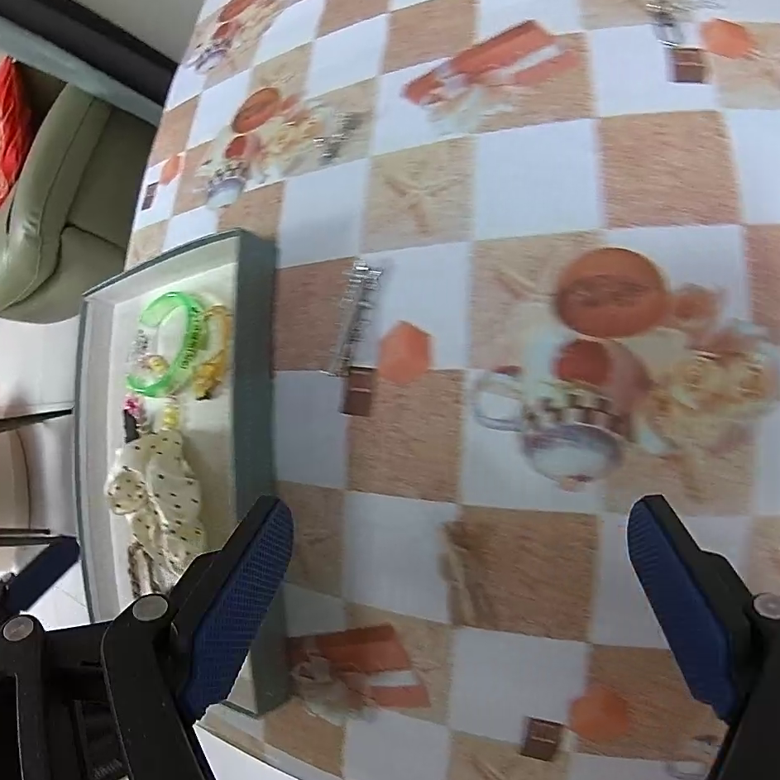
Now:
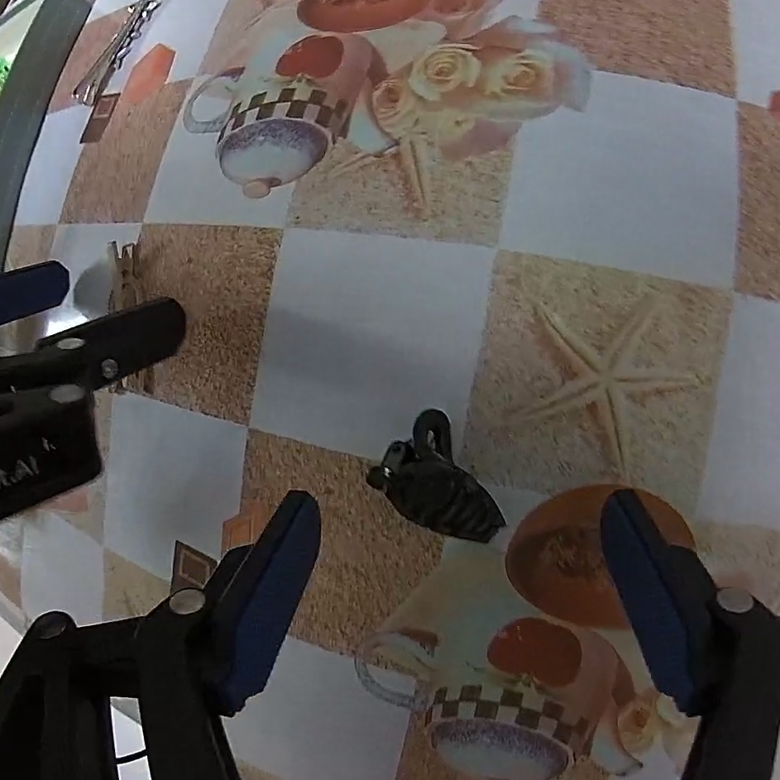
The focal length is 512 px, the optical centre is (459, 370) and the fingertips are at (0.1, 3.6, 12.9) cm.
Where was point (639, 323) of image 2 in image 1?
out of view
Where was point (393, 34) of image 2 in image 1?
[646, 341]
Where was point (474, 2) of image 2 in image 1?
[706, 308]
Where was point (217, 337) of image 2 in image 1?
[557, 589]
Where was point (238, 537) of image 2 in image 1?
[583, 707]
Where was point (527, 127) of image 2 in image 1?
[759, 424]
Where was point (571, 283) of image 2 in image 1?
out of view
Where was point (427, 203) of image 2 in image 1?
[704, 491]
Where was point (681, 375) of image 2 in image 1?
out of view
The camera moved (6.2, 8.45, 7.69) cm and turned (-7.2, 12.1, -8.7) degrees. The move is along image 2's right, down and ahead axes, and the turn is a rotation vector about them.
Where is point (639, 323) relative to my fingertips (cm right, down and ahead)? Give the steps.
Same point in image 1: out of view, so can't triangulate
Depth ≈ 12.9 cm
Right of the camera ≈ 4.8 cm
Down from the camera ≈ -1.2 cm
Offset = (right, down, depth) − fingertips = (4.8, -1.2, 12.9) − (0.1, 3.6, 12.9) = (4.7, -4.8, 0.0) cm
Between the fingers? no
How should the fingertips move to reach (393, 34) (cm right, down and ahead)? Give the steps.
Same point in image 1: (646, 341)
Lens distortion: too large to triangulate
Depth ≈ 14.6 cm
Right of the camera ≈ -2.3 cm
Down from the camera ≈ -11.5 cm
Offset = (right, down, depth) − fingertips = (-2.3, -11.5, 14.6) − (0.1, 3.6, 12.9) = (-2.4, -15.1, 1.7) cm
Between the fingers? no
